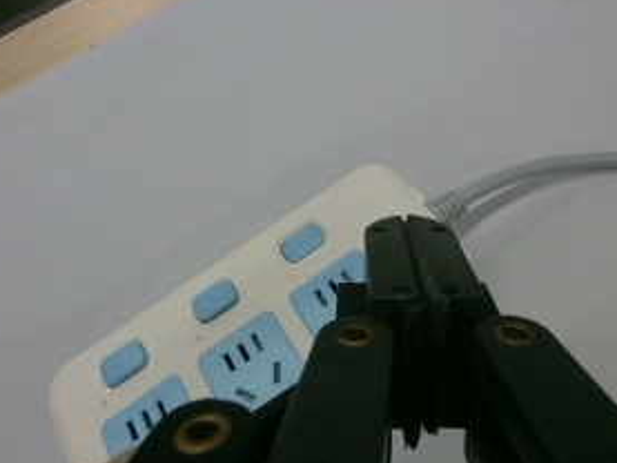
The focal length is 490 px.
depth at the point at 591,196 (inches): 8.3
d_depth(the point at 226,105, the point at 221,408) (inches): 8.9
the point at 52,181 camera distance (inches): 11.6
